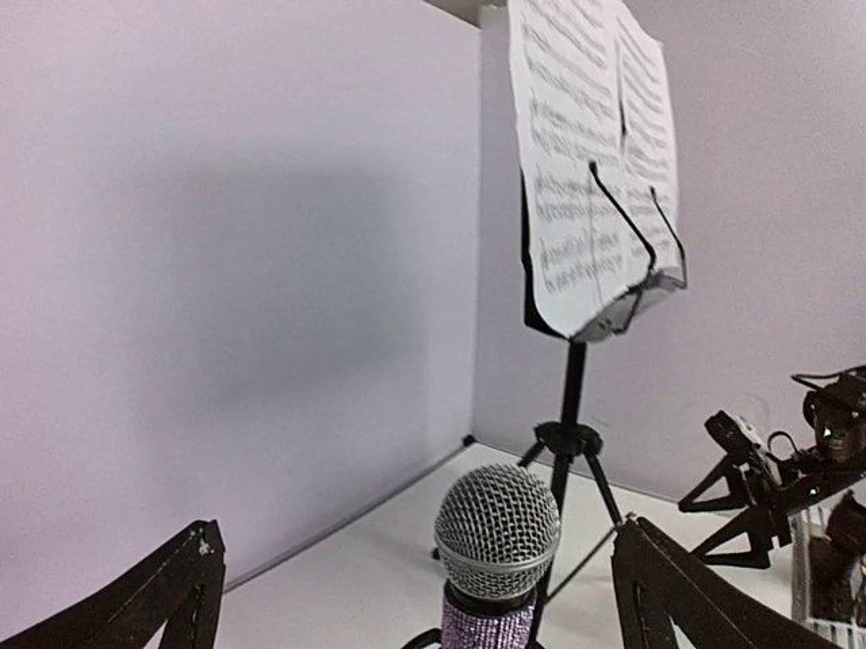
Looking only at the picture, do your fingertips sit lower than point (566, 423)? yes
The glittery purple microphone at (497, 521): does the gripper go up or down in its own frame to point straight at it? down
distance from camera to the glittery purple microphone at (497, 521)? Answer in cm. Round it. 15 cm
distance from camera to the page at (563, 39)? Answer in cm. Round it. 26 cm
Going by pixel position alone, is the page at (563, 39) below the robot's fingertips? no
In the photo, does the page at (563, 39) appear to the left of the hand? no
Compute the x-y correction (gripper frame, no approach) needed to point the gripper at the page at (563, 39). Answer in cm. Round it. right 10 cm, up 14 cm
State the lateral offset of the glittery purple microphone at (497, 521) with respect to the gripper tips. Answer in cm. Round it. right 3 cm
